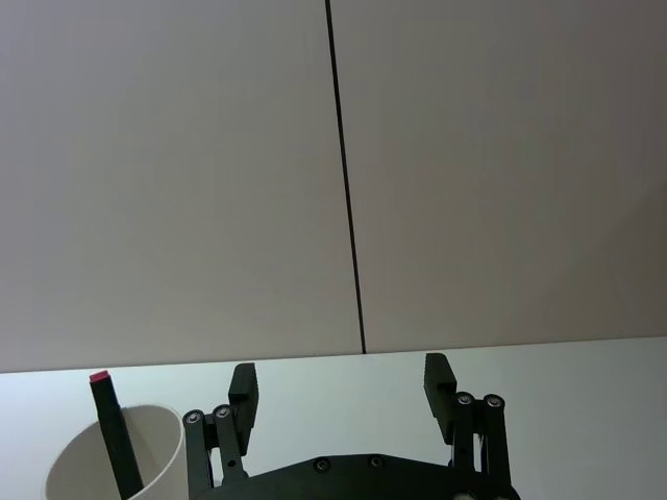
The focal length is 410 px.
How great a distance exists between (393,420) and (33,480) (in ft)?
1.220

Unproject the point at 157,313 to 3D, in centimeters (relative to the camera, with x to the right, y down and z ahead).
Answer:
(-21.9, 7.9, 51.7)

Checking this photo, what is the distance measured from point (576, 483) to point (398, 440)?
15.5cm

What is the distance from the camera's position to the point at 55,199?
457mm

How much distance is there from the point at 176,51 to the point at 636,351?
1.918 ft

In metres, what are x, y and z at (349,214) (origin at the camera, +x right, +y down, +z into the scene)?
(0.020, -0.039, 0.440)

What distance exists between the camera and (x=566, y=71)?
1.178ft

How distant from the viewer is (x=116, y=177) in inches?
17.35

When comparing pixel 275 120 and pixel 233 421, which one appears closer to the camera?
pixel 233 421

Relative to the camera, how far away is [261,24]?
36.6cm

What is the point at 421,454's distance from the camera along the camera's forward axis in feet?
1.275

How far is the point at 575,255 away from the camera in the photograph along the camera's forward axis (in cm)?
43.5

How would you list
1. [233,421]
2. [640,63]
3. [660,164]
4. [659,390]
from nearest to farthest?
1. [233,421]
2. [640,63]
3. [660,164]
4. [659,390]

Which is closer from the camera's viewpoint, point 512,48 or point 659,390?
point 512,48

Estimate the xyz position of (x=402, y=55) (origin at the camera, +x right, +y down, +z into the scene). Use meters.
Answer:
(0.064, -0.175, 0.367)

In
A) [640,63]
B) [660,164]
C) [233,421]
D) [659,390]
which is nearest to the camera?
[233,421]

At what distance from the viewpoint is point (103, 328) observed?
535mm

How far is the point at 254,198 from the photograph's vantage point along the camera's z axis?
1.438 feet

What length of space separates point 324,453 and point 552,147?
368mm

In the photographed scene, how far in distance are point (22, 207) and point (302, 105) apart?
0.345m

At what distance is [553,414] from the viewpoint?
0.411m

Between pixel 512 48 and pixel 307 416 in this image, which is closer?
pixel 512 48

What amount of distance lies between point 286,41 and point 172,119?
0.137 m
